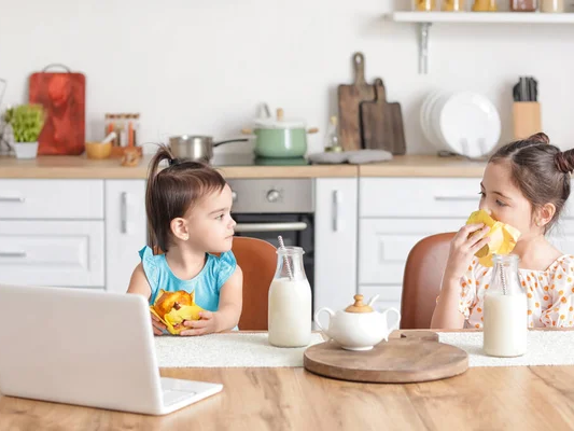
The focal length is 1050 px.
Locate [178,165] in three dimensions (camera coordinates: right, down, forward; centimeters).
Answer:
(-23, -11, 225)

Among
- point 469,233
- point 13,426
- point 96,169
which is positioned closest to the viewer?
point 13,426

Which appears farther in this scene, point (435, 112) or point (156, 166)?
point (435, 112)

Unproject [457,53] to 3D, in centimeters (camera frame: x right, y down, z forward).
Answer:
(69, -66, 426)

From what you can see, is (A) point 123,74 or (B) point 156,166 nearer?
(B) point 156,166

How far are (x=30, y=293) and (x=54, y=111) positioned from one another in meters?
2.84

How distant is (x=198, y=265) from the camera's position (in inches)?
88.2

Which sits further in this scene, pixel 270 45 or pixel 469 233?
pixel 270 45

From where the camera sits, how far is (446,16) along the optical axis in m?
4.00

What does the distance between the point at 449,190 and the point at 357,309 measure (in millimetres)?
2084

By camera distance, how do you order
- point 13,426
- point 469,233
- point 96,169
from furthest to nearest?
1. point 96,169
2. point 469,233
3. point 13,426

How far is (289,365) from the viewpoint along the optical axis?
1.69 metres

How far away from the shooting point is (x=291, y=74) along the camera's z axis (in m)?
4.25

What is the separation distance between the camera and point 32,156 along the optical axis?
400cm

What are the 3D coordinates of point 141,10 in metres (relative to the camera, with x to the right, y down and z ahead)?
(-0.58, -0.82, 4.19)

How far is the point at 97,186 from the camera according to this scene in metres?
3.66

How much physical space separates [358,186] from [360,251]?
233mm

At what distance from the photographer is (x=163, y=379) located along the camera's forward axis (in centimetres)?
159

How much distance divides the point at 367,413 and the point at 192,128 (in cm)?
291

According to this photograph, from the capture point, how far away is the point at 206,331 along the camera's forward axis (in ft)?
6.39

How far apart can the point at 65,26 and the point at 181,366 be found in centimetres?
280

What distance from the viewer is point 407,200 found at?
371 cm

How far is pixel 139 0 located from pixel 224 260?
220 cm
